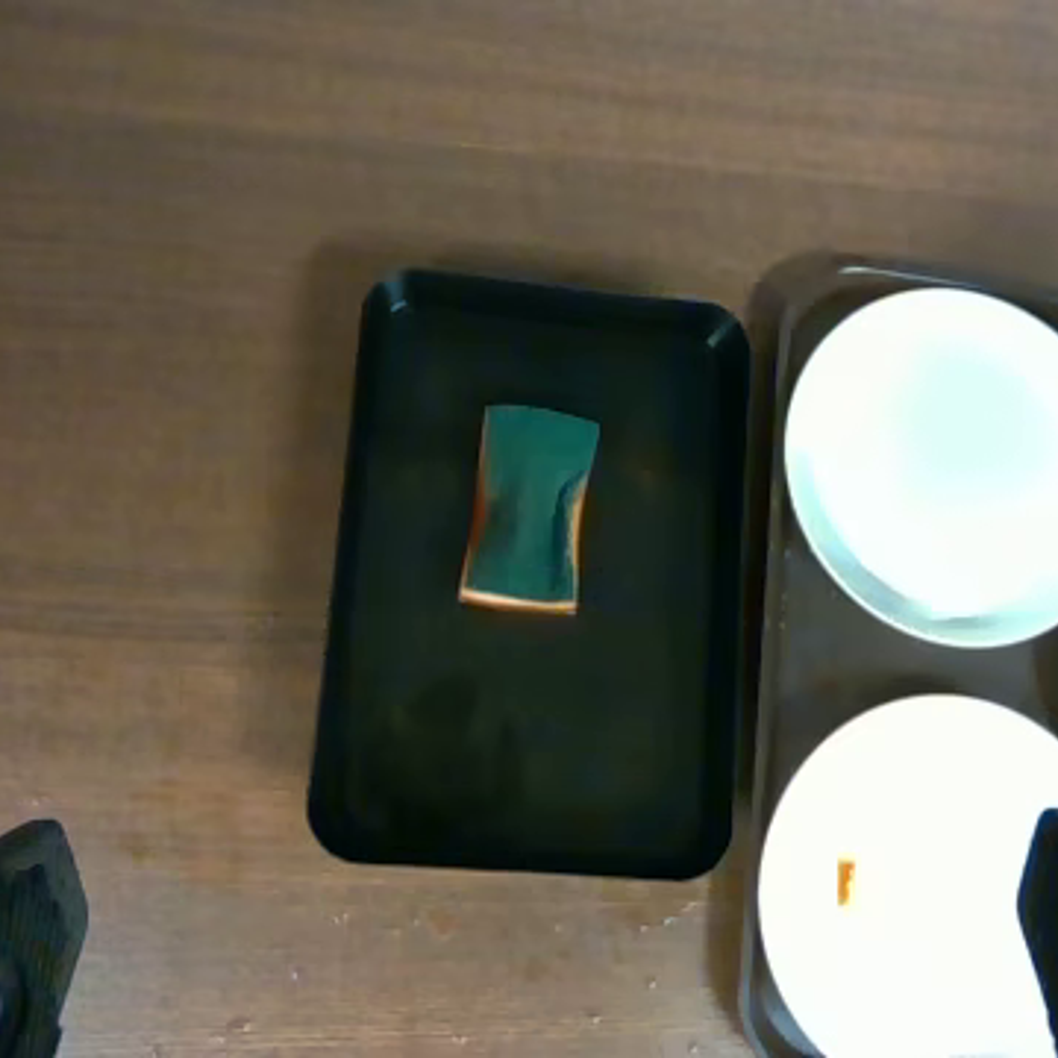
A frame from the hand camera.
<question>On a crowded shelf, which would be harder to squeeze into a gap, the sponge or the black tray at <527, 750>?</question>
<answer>the black tray</answer>
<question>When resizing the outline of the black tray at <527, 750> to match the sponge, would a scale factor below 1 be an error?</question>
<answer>no</answer>
